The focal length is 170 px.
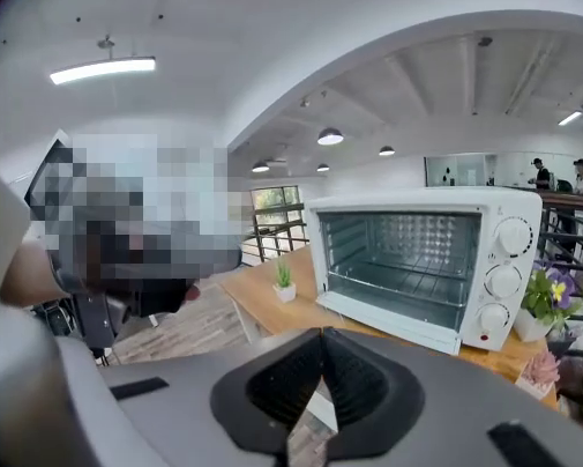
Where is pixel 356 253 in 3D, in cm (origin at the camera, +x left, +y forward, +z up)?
(-19.6, 50.4, -6.1)

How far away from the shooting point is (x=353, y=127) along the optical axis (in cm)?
448.6

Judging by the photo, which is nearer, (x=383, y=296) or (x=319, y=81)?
(x=383, y=296)

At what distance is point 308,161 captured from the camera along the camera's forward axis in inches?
229.10

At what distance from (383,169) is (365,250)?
5.710 metres

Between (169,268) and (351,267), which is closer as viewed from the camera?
(169,268)

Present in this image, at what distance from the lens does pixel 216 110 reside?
8.621 feet

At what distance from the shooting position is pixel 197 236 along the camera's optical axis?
4.64 inches

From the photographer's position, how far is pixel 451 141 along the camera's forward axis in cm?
327.3

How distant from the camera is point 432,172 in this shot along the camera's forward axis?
427.4cm

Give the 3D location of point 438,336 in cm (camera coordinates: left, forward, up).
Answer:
(-24.8, 20.6, -18.1)

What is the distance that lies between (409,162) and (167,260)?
6190 mm

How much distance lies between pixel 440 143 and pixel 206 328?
21.018 ft

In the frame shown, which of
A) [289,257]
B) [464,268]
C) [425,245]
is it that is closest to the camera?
[464,268]

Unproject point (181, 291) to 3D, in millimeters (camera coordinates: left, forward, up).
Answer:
(110, 159, -55)

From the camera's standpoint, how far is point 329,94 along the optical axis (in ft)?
10.099

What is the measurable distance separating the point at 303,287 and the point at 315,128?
16.337 feet

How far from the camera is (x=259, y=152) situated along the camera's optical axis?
5.282 meters

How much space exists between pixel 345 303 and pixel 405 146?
5.867m

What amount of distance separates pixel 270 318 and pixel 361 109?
16.195ft

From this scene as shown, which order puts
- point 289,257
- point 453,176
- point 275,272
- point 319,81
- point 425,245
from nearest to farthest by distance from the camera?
1. point 425,245
2. point 275,272
3. point 289,257
4. point 319,81
5. point 453,176

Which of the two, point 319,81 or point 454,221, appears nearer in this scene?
point 454,221

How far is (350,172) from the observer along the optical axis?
5.748 m
